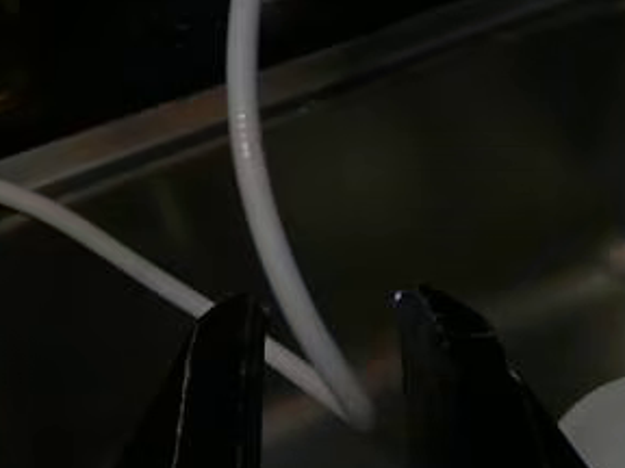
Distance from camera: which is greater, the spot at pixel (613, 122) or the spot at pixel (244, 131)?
The spot at pixel (613, 122).

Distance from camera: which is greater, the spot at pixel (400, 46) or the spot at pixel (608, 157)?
The spot at pixel (608, 157).

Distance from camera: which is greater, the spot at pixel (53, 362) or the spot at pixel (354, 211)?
The spot at pixel (354, 211).

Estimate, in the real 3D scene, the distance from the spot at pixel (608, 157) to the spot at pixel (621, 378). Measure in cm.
Approximately 12.3 cm.

